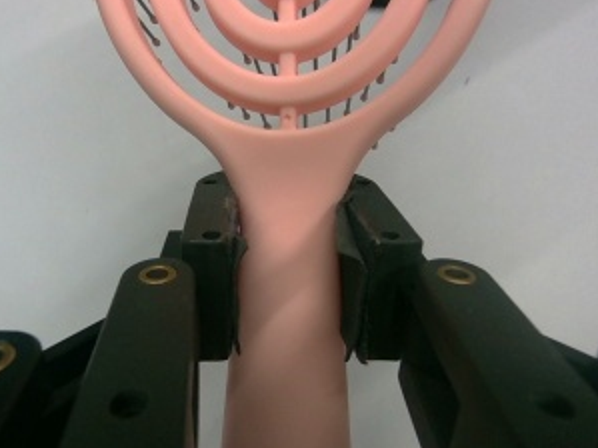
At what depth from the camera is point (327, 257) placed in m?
0.10

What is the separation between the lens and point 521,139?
18.8 centimetres

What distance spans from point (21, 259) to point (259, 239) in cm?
11.1

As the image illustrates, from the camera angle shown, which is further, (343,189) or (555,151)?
(555,151)

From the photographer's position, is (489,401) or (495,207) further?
(495,207)

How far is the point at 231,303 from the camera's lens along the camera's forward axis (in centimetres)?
8.3

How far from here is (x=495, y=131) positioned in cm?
18.8

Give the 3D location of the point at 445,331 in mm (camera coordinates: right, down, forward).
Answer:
(22, 16, 68)

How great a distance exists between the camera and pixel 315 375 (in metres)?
0.10

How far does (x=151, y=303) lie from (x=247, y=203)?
3.6 centimetres

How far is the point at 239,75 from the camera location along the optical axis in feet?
0.29

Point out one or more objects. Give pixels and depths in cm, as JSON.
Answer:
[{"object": "pink handle", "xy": [285, 197], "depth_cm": 9.6}]

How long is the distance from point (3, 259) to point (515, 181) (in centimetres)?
20.0

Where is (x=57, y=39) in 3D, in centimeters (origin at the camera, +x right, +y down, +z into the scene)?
(-11.4, -8.7, 19.3)

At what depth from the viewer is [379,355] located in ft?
0.29

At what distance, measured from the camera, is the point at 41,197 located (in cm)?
16.2

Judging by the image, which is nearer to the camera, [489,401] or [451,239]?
[489,401]

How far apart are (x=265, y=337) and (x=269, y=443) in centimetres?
2.3
